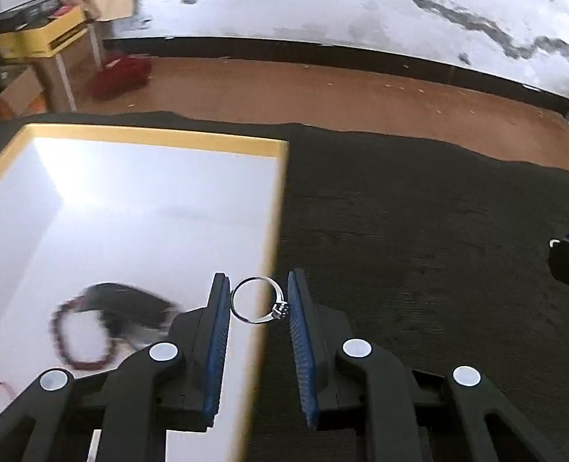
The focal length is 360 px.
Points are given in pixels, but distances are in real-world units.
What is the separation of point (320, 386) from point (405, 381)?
19 millimetres

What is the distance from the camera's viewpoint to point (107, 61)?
1248 mm

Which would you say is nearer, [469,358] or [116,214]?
[469,358]

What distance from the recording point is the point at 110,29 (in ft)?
4.339

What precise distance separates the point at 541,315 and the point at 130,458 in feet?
1.260

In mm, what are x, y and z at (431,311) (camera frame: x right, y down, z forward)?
(131, 74, 297)

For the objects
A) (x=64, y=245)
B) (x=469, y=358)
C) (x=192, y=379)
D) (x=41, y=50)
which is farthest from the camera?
(x=41, y=50)

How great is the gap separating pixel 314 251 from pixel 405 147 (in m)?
0.209

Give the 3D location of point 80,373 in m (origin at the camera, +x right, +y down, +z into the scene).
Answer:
(-0.155, 0.117, 0.232)

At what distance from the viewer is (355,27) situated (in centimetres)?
130.6

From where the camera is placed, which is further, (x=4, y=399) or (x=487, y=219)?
(x=487, y=219)

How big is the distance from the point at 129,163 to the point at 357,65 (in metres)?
1.411

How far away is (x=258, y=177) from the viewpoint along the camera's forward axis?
0.277 meters

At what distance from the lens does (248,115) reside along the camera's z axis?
1.200 m

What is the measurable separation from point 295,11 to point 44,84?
3.349ft

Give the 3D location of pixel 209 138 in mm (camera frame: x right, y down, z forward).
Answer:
(-54, -68, 253)

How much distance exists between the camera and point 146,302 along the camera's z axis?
21.7cm

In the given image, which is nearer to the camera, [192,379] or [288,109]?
[192,379]

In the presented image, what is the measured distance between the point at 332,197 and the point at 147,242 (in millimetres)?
192

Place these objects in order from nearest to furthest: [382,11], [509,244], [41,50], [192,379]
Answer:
[192,379], [509,244], [41,50], [382,11]

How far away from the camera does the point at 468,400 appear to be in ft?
0.204

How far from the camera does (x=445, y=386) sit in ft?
0.228

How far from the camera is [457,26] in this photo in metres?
1.239
